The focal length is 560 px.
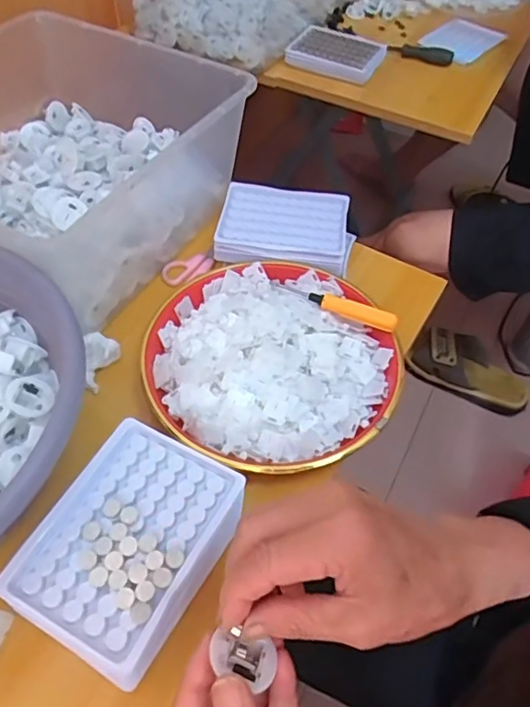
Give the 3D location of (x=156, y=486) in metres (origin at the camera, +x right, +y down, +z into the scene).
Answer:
(-0.071, 0.087, 0.372)

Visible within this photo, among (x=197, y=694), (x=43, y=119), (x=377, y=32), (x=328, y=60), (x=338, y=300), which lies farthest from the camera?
(x=377, y=32)

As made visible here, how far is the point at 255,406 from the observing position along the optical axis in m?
0.45

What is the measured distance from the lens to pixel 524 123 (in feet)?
3.17

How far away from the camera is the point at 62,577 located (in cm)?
33.6

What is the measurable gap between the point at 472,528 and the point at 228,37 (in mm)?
769

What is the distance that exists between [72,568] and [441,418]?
842 mm

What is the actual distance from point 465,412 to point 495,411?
5.5 centimetres

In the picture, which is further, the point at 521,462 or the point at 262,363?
the point at 521,462

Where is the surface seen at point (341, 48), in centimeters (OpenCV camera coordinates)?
(11.4, -45.4, 83.2)

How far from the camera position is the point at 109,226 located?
1.647ft

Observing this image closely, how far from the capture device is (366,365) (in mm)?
490

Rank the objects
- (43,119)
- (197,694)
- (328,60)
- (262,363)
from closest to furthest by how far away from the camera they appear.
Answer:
(197,694) → (262,363) → (43,119) → (328,60)

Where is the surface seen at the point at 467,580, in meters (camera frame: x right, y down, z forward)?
(0.094, 0.106, 0.265)

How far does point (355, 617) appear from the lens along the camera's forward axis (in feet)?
0.83

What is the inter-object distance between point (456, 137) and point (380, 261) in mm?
289

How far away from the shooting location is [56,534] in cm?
35.1

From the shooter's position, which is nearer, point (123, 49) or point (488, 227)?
point (123, 49)

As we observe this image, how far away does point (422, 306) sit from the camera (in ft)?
1.93

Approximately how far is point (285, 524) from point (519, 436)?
2.947 feet

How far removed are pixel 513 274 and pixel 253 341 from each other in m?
0.55

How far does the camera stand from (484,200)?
1289 mm
